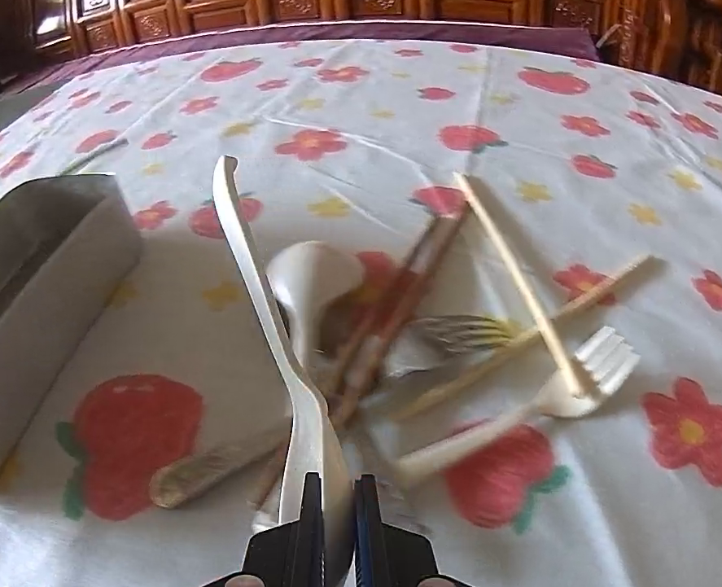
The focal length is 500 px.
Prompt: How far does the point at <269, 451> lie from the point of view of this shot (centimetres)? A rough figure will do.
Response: roughly 20 cm

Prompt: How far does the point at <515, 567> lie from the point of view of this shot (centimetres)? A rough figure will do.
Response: roughly 16 cm

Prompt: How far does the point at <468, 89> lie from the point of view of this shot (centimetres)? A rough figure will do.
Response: roughly 46 cm

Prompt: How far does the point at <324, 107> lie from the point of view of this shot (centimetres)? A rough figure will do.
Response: roughly 45 cm

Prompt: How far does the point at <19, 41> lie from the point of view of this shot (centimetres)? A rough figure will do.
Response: roughly 143 cm

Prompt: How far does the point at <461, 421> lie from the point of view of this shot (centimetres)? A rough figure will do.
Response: roughly 21 cm

